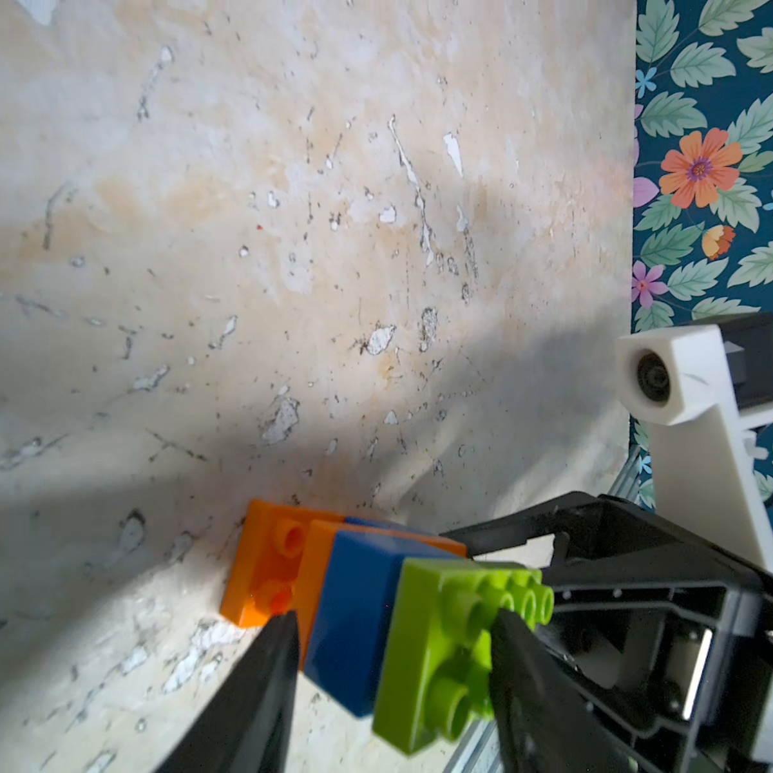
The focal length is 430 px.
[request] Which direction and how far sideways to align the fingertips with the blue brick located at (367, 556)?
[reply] Left 0.7cm
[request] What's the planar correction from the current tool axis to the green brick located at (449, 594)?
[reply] Right 1.0cm, then up 1.4cm
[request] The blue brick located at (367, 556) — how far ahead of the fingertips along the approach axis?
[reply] Approx. 0.5cm
